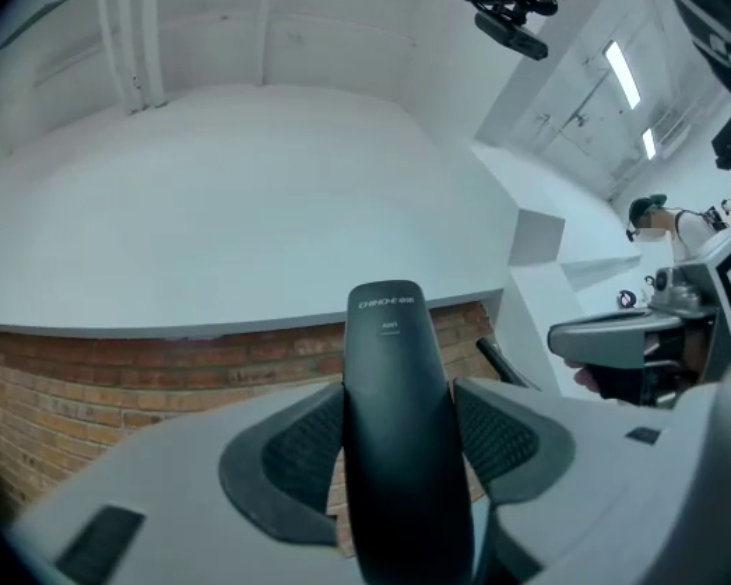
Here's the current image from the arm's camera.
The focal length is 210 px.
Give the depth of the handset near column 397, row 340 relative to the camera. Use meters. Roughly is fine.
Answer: approximately 0.10 m
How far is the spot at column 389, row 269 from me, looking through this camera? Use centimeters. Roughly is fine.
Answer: approximately 59 cm
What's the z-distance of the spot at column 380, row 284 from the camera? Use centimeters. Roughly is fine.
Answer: approximately 12 cm
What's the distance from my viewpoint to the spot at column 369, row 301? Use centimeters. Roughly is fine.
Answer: approximately 12 cm
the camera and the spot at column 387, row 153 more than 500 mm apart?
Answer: yes
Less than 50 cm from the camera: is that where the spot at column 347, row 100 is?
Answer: no
